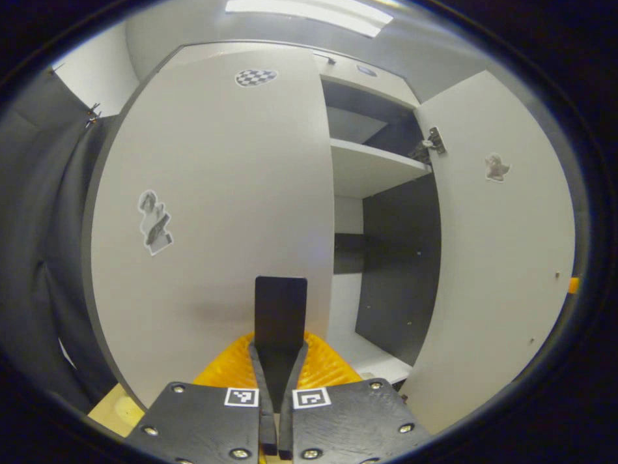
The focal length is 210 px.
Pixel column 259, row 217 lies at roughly 19.0 centimetres from the camera.
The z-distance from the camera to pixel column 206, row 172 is 17.8 centimetres.
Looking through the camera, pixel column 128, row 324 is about 13.4 centimetres away.
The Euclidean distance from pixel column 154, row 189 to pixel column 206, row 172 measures 5.8 centimetres.
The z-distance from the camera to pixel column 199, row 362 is 15.5 centimetres.
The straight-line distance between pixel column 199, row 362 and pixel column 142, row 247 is 14.7 centimetres.
